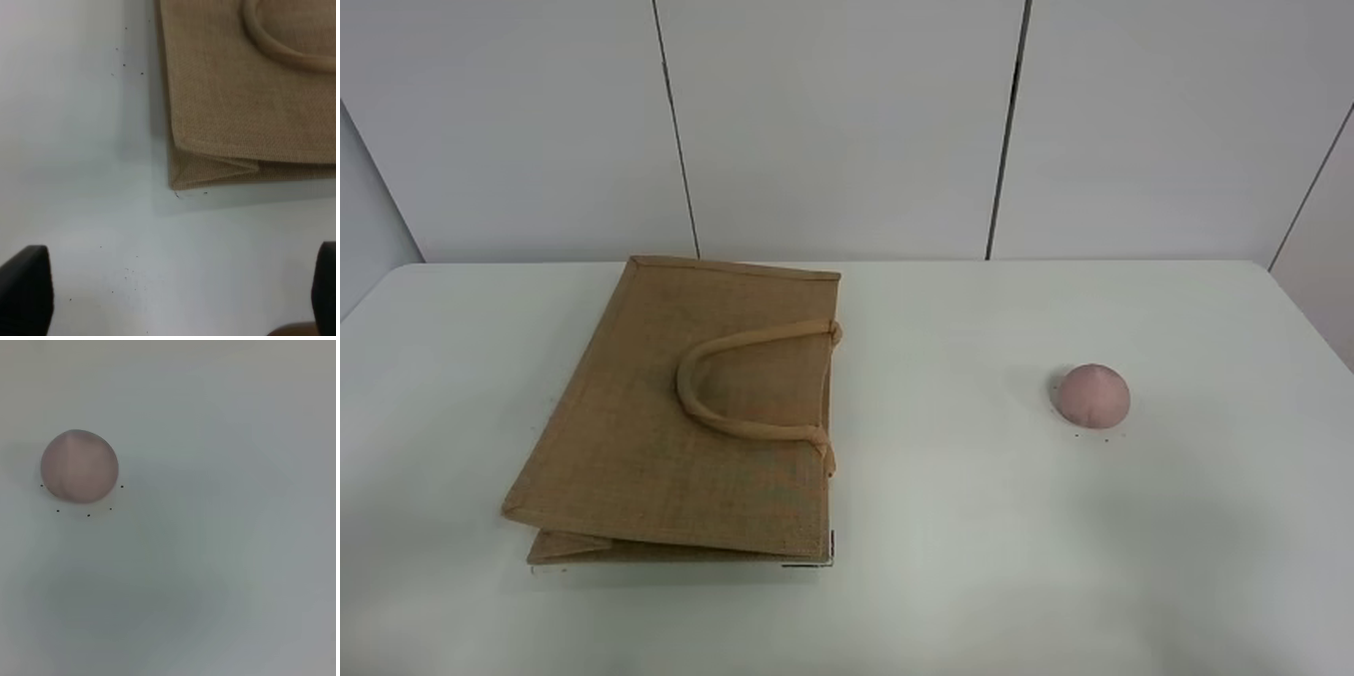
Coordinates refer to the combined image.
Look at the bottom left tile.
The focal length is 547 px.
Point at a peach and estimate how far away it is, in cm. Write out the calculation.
Location: (78, 464)
Edges: (41, 457), (117, 476)
Size in pixels = √((117 - 41)² + (476 - 457)²) = 78 px
Physical size ≈ 6.6 cm
Distance = focal length × physical size / size in pixels = 547 × 6.6 / 78 = 46.3 cm
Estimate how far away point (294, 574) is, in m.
0.425
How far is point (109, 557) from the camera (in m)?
0.436
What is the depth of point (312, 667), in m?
0.375
